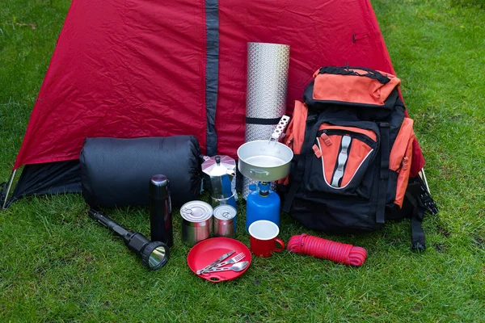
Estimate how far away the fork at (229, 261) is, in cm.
237.7
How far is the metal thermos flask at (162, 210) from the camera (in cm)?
235.2
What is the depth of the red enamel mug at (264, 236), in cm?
243.9
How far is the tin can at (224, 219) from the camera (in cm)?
256.1
